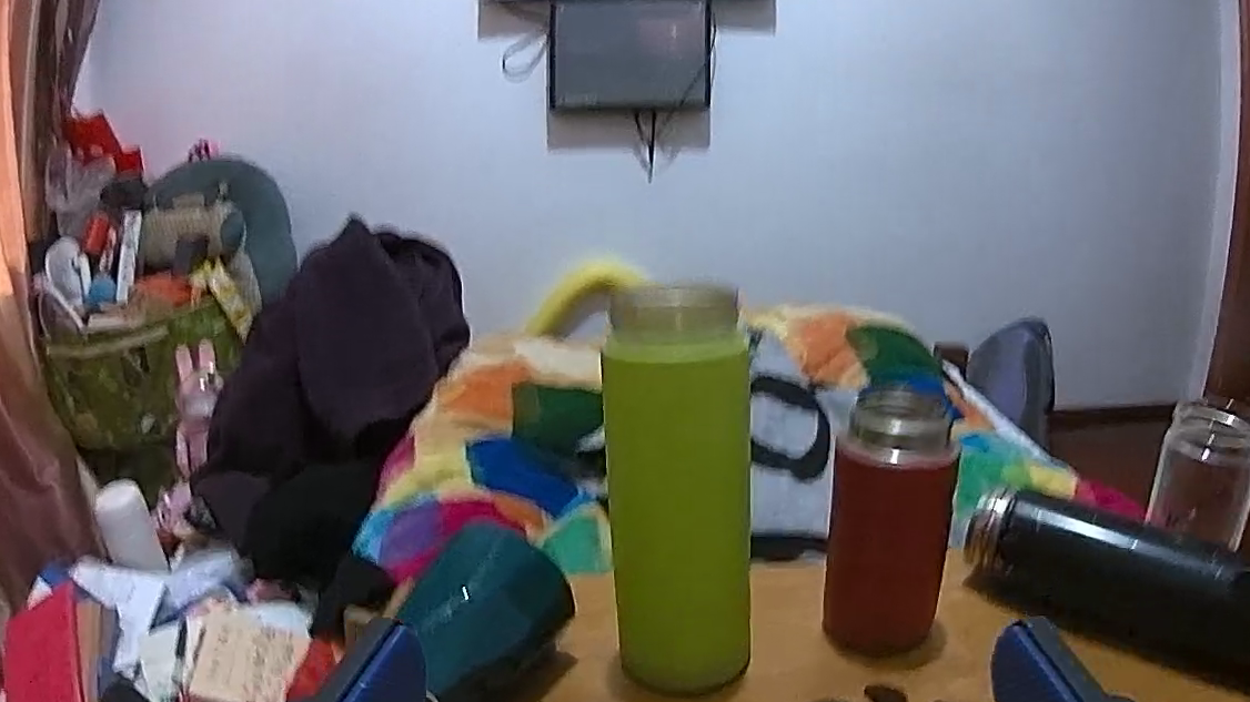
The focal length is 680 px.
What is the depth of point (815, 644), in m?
0.343
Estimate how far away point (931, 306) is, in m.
1.945
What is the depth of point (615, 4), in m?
1.445
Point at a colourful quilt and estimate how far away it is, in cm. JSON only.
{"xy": [510, 447], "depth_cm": 78.7}
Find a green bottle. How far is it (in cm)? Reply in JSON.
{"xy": [676, 347], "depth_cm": 25.9}
